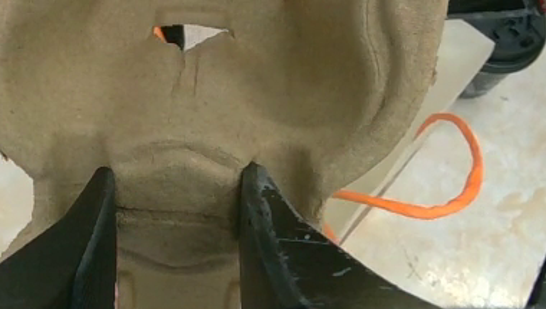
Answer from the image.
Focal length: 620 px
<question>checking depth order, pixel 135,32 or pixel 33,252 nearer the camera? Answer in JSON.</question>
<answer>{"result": "pixel 33,252"}</answer>
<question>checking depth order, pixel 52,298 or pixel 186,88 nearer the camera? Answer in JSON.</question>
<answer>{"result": "pixel 52,298"}</answer>
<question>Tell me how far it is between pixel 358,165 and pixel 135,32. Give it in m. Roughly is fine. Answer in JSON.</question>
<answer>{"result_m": 0.07}</answer>
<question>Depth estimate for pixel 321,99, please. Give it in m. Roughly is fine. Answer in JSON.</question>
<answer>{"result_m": 0.14}</answer>
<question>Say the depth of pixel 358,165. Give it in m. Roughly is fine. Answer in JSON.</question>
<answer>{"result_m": 0.14}</answer>
